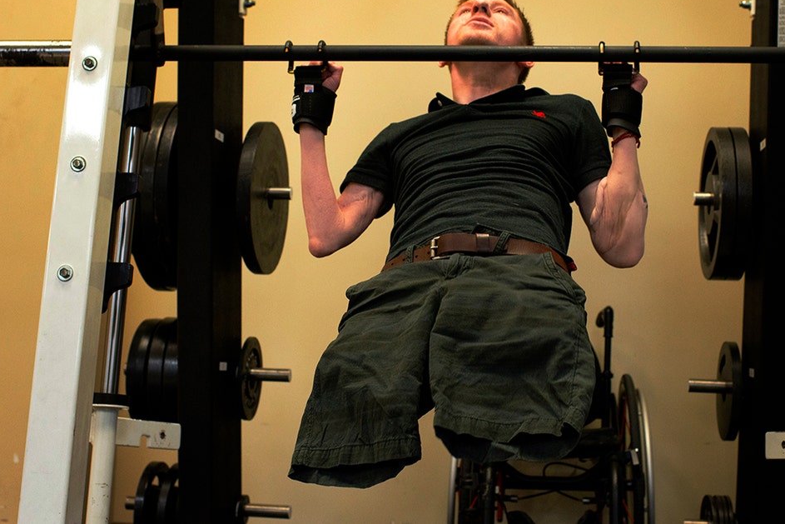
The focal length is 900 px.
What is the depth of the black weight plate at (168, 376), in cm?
246.1
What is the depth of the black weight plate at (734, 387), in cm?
250.2
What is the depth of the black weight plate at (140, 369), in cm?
246.3
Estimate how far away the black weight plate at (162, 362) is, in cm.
244.9
